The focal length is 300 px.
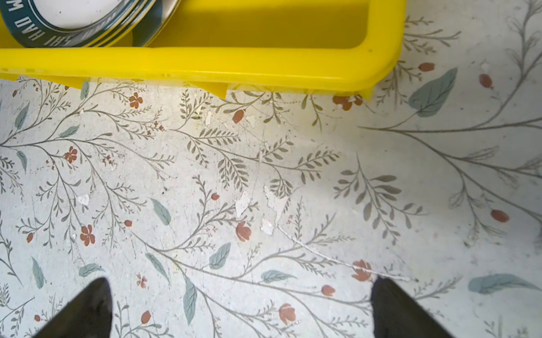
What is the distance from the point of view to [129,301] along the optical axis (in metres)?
0.256

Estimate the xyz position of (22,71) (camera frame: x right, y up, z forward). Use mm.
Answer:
(-158, 57, 171)

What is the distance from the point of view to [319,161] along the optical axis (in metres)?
0.209

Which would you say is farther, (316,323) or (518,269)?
(316,323)

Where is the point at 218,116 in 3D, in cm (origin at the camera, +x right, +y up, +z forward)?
(-4.2, 3.9, 23.1)

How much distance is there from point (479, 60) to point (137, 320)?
0.980 ft

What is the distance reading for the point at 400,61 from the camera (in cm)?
19.3

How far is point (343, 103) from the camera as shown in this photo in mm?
204

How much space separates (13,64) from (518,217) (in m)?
0.300

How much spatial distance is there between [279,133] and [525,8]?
0.158m

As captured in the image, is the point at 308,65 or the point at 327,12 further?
the point at 327,12

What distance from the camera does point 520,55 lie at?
176 millimetres

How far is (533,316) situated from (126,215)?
27.3 centimetres

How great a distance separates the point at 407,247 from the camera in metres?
0.196

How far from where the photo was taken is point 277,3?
21.0 cm

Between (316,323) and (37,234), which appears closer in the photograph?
(316,323)

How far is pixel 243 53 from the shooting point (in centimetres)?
12.1
